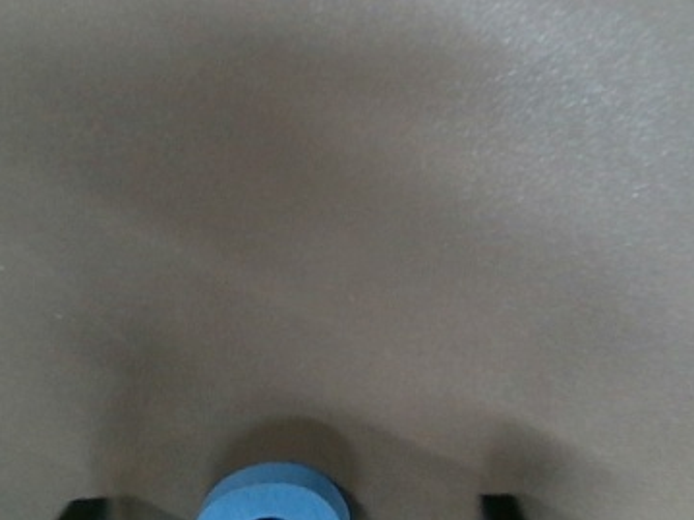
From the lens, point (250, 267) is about 137 millimetres away.
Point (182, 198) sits 135 millimetres from the camera.
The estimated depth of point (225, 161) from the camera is 133 millimetres.
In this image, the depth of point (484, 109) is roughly 130 millimetres.
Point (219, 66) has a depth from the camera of 129 millimetres.
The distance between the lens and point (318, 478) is 146 millimetres.
